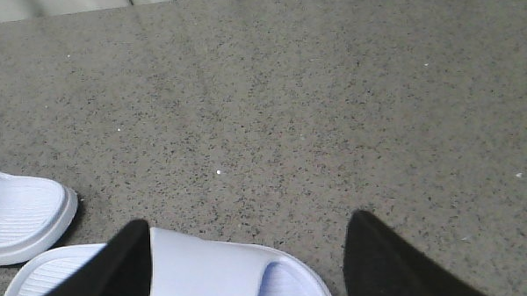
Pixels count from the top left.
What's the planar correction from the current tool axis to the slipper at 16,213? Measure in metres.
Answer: Shift 0.204 metres left and 0.135 metres down.
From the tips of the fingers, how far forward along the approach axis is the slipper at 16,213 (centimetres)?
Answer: The slipper at 16,213: 23.9 centimetres.
